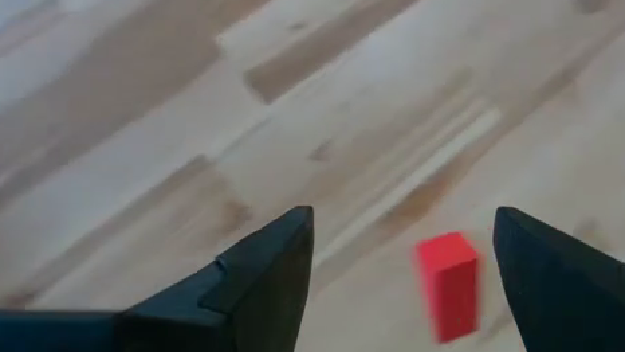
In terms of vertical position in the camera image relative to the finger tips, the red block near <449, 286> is further down.
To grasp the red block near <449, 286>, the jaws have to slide right.
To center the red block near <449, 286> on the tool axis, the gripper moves 1.4 inches right and 4.2 inches down.
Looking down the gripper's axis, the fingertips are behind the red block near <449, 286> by 4.6 inches.
